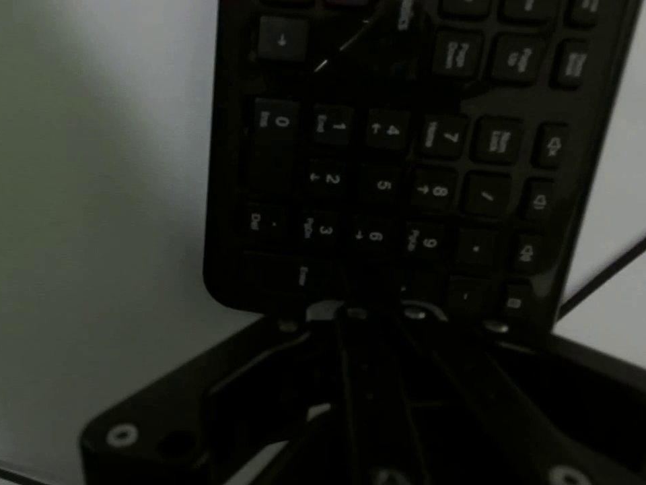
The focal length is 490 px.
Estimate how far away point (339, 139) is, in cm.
17.6
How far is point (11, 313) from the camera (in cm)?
21.8
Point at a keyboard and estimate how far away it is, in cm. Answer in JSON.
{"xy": [411, 113], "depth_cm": 17.1}
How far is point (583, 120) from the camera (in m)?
0.168
